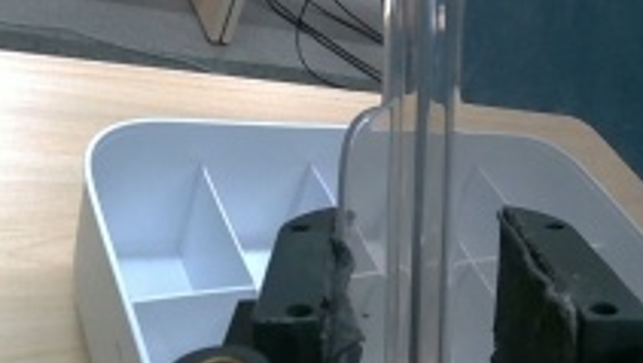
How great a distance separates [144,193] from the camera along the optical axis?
31.2cm

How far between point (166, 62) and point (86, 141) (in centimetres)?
133.0

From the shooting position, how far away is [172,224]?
0.33m

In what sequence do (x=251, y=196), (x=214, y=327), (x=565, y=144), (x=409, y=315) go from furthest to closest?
1. (x=251, y=196)
2. (x=214, y=327)
3. (x=565, y=144)
4. (x=409, y=315)

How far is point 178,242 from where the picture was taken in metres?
0.33

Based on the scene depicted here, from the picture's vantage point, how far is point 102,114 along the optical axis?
41.2 cm

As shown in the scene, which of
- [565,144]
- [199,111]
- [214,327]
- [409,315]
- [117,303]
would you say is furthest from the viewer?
[199,111]

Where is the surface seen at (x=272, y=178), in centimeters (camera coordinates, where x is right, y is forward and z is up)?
(-2.4, 33.8, 0.1)

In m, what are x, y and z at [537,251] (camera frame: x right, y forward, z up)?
(0.031, 0.091, -0.010)

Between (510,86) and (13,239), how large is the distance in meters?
0.25

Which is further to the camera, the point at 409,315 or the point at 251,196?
the point at 251,196

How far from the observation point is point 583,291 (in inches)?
3.11

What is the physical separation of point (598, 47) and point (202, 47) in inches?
66.97

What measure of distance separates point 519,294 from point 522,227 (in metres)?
0.01

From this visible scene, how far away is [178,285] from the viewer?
0.33 metres

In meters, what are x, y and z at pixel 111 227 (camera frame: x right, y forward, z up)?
(-0.096, 0.313, -0.022)

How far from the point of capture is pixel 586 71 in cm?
17.3

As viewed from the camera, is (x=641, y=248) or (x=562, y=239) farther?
(x=641, y=248)

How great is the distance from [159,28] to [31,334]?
160.0 centimetres

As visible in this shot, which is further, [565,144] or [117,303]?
[117,303]

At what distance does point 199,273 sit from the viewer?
32.0 centimetres

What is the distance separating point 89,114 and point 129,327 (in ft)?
0.73

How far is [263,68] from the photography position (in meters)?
1.77
